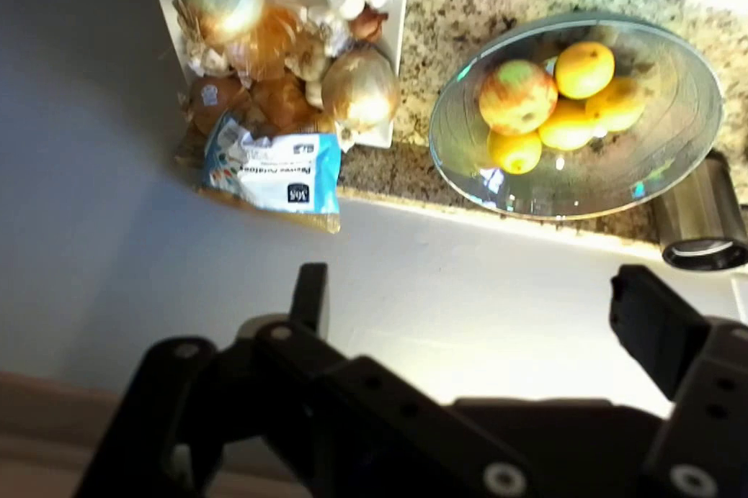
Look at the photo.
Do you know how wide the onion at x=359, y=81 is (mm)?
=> 89 millimeters.
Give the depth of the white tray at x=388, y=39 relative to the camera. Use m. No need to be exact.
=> 0.58 meters.
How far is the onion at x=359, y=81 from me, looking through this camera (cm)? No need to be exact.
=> 57 centimeters.
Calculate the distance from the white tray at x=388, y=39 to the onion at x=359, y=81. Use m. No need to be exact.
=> 0.06 meters.
